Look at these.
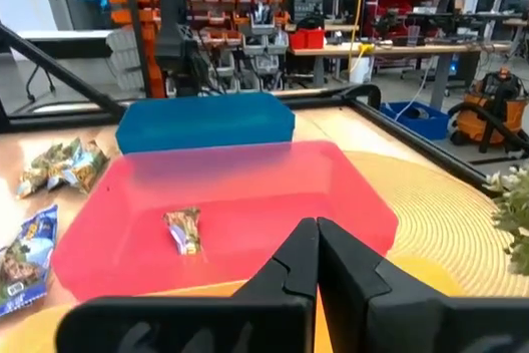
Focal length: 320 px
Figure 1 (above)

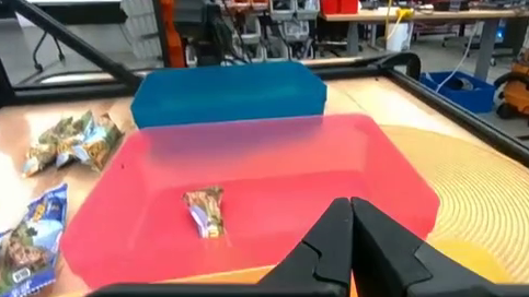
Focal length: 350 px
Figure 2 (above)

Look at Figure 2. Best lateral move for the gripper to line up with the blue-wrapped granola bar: left.
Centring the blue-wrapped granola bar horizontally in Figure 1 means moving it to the right.
